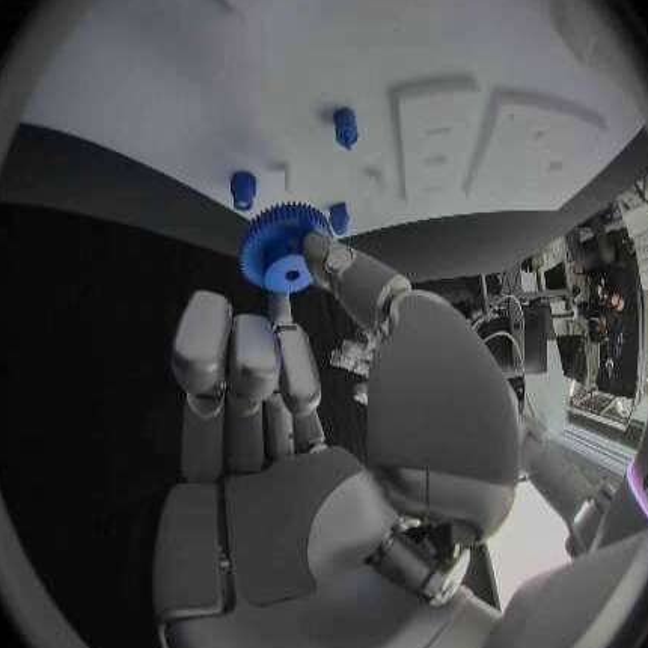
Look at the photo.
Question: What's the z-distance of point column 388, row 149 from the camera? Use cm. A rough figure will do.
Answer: ~13 cm

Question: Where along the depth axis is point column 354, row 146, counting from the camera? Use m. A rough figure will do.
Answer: ~0.13 m

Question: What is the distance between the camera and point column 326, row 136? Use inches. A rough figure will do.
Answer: ~5 in

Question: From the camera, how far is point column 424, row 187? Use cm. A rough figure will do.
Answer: ~16 cm

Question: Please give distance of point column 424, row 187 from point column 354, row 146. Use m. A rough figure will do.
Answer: ~0.08 m

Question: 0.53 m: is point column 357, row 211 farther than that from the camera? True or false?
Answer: false

